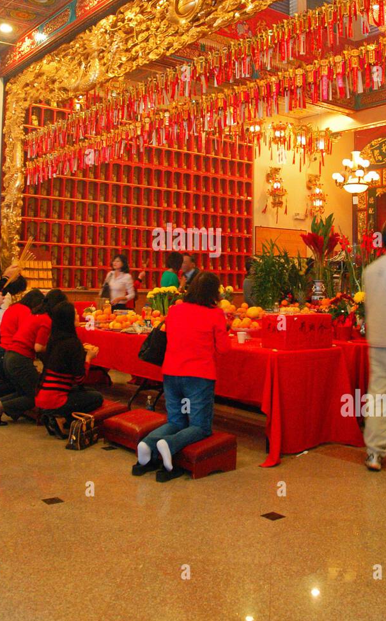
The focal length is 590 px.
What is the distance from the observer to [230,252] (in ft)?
37.3

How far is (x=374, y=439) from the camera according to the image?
11.7 ft

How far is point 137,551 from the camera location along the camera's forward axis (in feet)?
8.08

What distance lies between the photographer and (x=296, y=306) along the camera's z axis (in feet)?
14.5

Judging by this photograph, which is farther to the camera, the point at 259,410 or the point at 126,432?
the point at 259,410

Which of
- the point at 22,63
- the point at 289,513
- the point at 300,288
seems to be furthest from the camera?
the point at 22,63

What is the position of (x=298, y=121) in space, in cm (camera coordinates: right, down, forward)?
(229, -411, 1271)

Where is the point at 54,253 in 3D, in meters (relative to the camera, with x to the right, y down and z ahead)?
(-2.19, -0.90, 9.30)

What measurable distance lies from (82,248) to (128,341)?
4882mm

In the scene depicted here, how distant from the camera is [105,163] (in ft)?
32.2

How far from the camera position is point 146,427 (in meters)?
3.89

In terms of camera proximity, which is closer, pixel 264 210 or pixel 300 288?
pixel 300 288

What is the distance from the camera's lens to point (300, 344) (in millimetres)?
3856

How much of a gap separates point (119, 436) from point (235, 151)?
8.48m

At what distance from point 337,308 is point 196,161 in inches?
274

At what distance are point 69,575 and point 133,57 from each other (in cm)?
572

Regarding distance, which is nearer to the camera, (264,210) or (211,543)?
(211,543)

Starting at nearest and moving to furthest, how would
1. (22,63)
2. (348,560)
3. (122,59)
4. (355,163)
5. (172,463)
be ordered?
1. (348,560)
2. (172,463)
3. (122,59)
4. (22,63)
5. (355,163)

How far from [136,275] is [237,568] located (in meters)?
8.13

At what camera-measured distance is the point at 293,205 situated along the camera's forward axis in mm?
12517

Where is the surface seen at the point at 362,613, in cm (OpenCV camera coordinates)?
(55, 98, 201)

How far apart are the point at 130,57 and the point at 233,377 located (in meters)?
4.29

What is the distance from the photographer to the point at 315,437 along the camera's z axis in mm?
4019
